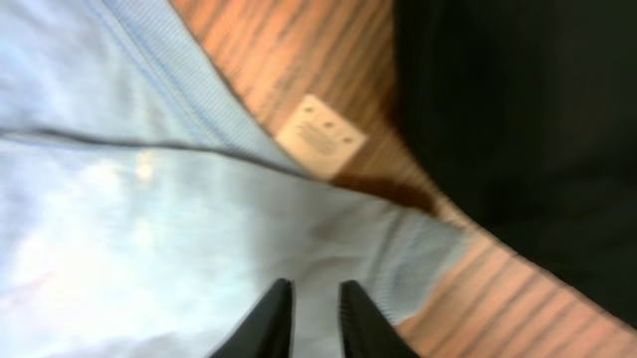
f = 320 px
**Question:** Gripper-to-cloth at pixel [164, 213] alignment offset, please.
**Answer:** left 6.1 cm, up 0.4 cm

**Question:** How far forward, along the gripper's axis, is the cloth at pixel [164, 213] from the tips of the jaws?
**Answer:** 4.0 cm

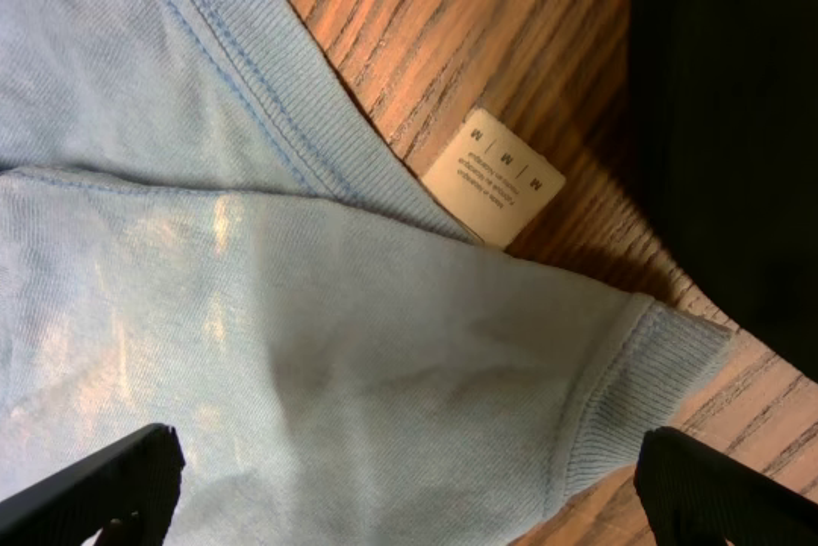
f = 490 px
**Question:** Gripper-to-white label alignment offset, please.
**Answer:** right 1.9 cm, up 4.3 cm

**Question:** How far forward, along the gripper's axis, is the white label from the tips of the jaws?
**Answer:** 4.0 cm

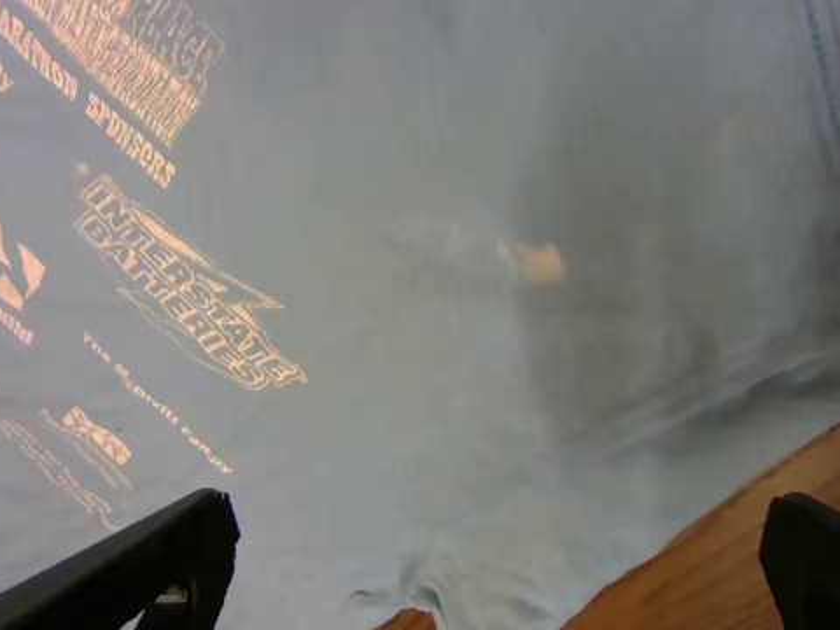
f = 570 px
**Question:** Gripper-to-cloth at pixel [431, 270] alignment offset, please.
**Answer:** left 2.3 cm, up 0.5 cm

**Question:** How far forward, along the gripper's axis, is the cloth from the tips of the jaws?
**Answer:** 10.8 cm

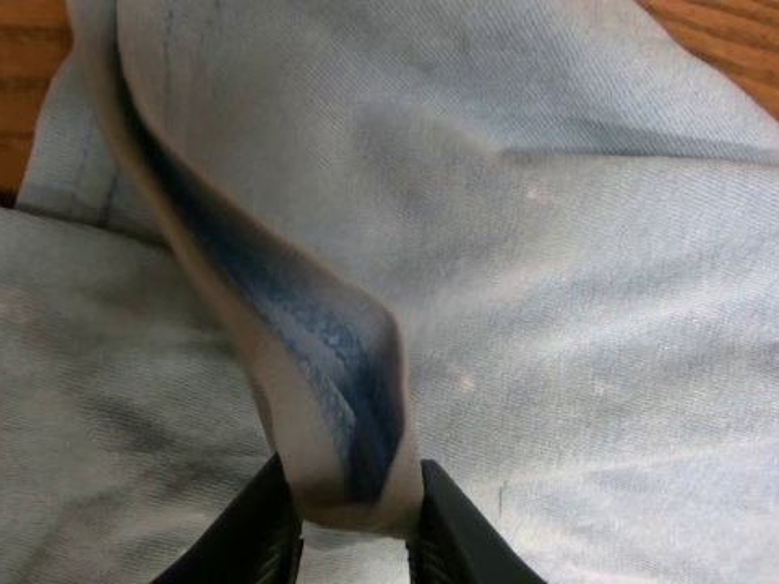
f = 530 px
**Question:** Gripper-to-cloth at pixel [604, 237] alignment offset, please.
**Answer:** right 5.7 cm, up 3.1 cm

**Question:** How far forward, along the gripper's axis, is the cloth from the tips of the jaws?
**Answer:** 4.2 cm

